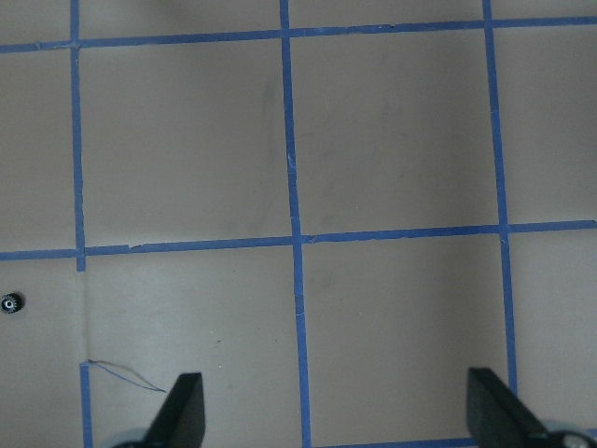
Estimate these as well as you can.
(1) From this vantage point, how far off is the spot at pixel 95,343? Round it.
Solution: Somewhere near 0.49 m.
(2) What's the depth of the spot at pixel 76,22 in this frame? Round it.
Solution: Close to 0.50 m.
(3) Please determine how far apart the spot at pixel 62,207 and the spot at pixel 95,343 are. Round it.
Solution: 0.16 m
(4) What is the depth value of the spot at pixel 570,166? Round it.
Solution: I'd estimate 0.50 m.
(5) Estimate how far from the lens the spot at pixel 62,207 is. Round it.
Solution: Close to 0.49 m.
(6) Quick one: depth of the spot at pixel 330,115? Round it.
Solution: It's 0.50 m away.
